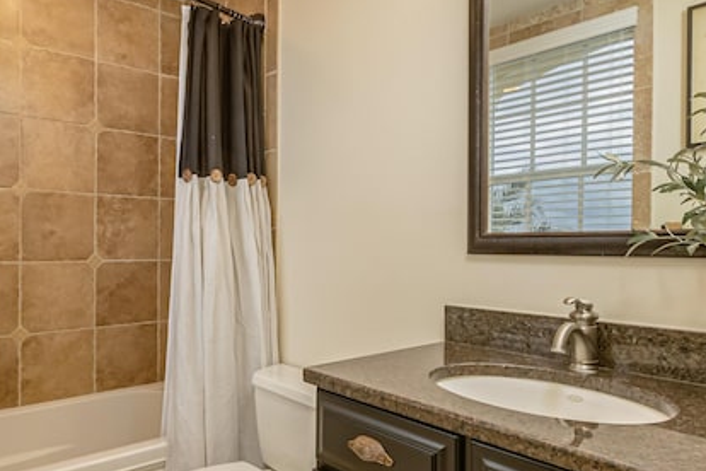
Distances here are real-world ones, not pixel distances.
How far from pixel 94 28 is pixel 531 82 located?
2003mm

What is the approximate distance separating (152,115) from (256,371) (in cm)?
143

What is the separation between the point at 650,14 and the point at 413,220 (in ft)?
2.42

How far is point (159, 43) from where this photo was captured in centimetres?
253

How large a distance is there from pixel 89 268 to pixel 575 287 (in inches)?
80.2

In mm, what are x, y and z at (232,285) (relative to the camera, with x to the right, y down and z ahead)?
(-479, 200, 1940)

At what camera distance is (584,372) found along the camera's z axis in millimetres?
1125

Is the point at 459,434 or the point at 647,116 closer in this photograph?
the point at 459,434

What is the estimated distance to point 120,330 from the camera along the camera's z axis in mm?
2366

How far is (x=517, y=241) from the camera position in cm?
133

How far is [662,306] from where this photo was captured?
1135mm

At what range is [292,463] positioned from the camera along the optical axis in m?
1.60

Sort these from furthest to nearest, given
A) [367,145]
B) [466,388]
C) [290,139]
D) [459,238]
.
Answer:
1. [290,139]
2. [367,145]
3. [459,238]
4. [466,388]

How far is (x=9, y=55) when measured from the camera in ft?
6.77

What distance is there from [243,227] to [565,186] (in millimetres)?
1185

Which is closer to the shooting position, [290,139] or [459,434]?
[459,434]

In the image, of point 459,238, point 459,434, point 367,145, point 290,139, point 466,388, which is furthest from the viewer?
point 290,139

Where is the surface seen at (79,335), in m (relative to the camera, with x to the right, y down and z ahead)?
(-1.29, 0.47, 2.22)

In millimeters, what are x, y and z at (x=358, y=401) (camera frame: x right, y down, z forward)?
(8, 327, 982)

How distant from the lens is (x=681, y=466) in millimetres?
640

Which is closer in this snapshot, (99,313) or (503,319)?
(503,319)

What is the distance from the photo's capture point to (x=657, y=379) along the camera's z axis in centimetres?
109

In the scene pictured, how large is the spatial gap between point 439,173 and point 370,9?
2.13 ft
